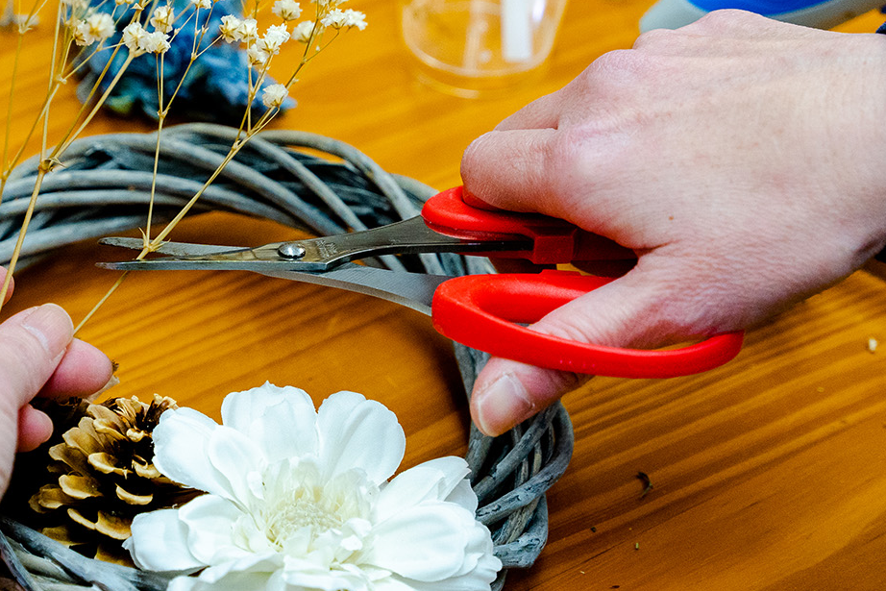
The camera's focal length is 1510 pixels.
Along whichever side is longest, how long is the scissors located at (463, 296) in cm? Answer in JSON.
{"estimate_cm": 17.9}

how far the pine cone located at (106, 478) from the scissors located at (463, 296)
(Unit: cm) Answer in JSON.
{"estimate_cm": 10.8}

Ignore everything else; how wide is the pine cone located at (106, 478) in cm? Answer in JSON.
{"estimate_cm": 4.7}

